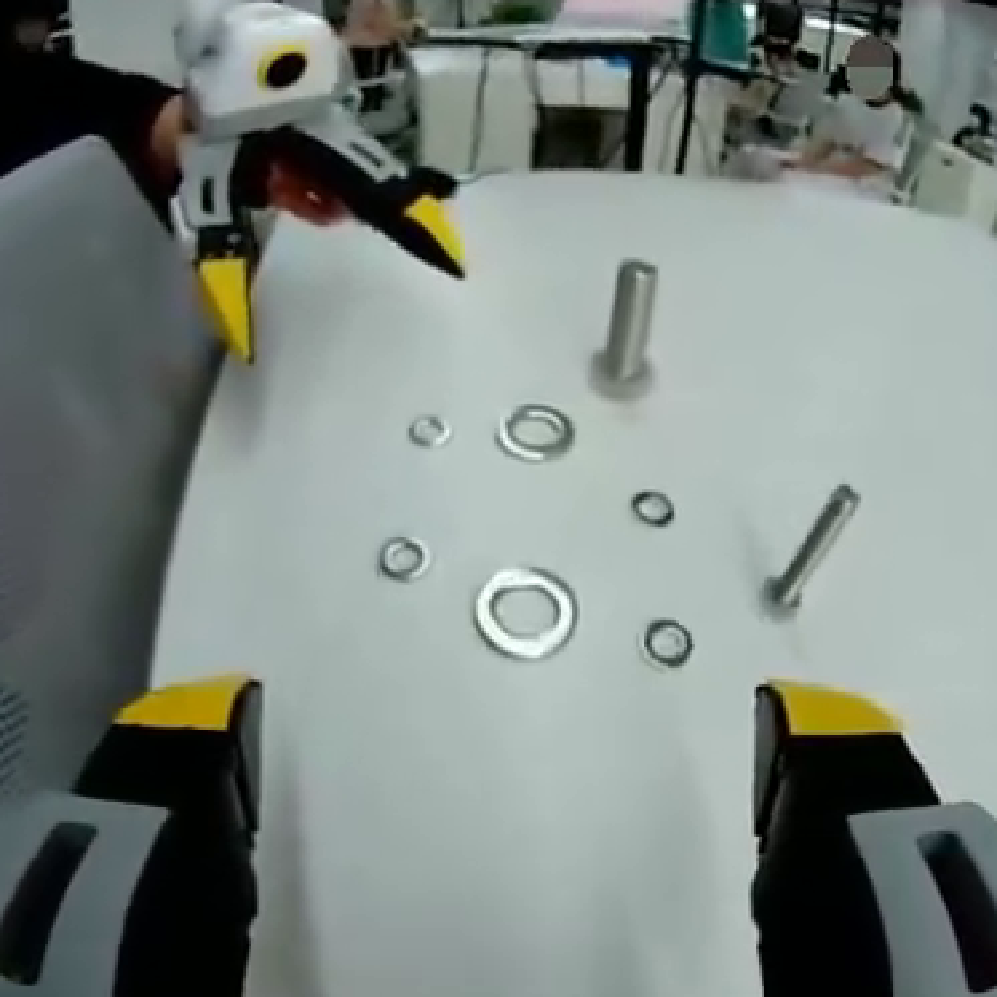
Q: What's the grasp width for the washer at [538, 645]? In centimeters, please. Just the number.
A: 3.5
